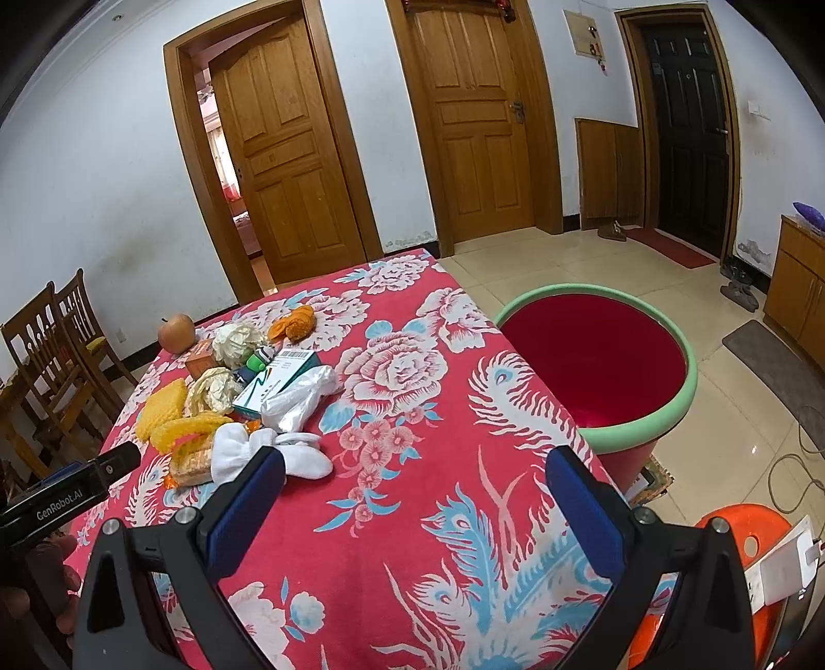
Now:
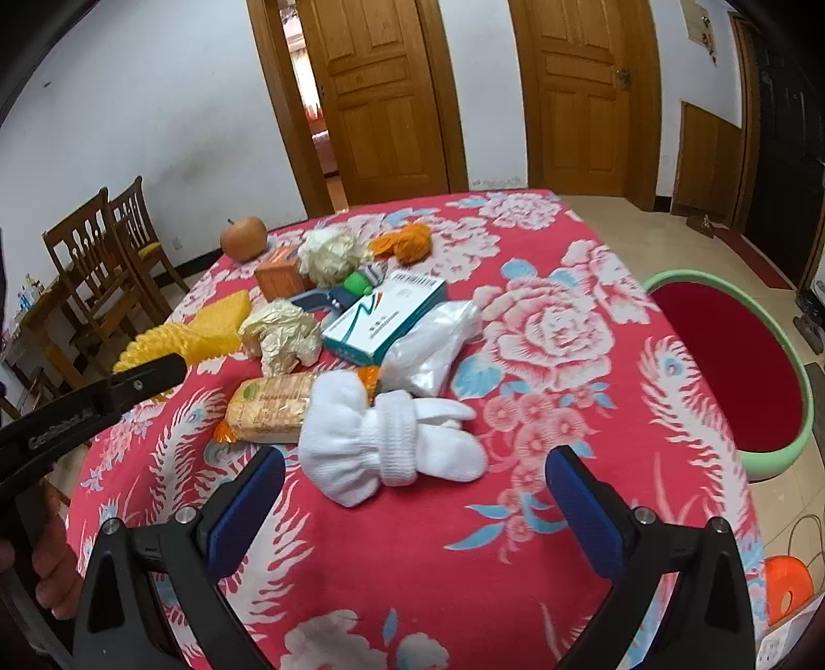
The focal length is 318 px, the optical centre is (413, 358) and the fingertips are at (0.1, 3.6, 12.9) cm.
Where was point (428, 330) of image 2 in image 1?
[291, 390]
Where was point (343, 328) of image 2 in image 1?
[245, 397]
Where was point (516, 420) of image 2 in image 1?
[361, 441]
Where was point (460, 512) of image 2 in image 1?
[323, 506]
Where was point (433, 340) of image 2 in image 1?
[294, 396]
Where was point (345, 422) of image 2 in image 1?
[232, 447]
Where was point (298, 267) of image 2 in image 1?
[214, 356]
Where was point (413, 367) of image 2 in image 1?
[279, 415]
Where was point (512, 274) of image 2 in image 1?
[373, 334]
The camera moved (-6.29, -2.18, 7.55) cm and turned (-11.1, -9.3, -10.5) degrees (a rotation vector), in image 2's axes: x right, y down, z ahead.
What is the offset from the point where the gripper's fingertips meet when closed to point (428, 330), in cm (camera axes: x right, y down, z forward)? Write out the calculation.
Same point in image 1: (291, 390)
Lens distortion: too large to triangulate
Depth by eye ≈ 18.3 cm
Right of the camera = (x - centre x) × depth / focal length = (428 - 413) × 18.3 / 318 = 0.9 cm
Down from the camera = (y - centre y) × depth / focal length = (330 - 358) × 18.3 / 318 = -1.6 cm
From the fingertips = (right, down, depth) - fingertips = (0.9, -1.6, 18.3) - (0.1, 3.6, 12.9) = (0.8, -5.2, 5.4) cm
Between the fingers? no
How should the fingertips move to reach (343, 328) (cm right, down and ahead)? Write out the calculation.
Same point in image 1: (245, 397)
Lens distortion: too large to triangulate
Depth by eye ≈ 21.1 cm
Right of the camera ≈ -4.8 cm
Down from the camera ≈ -2.1 cm
From the fingertips = (right, down, depth) - fingertips = (-4.8, -2.1, 21.1) - (0.1, 3.6, 12.9) = (-4.9, -5.7, 8.2) cm
Between the fingers? no
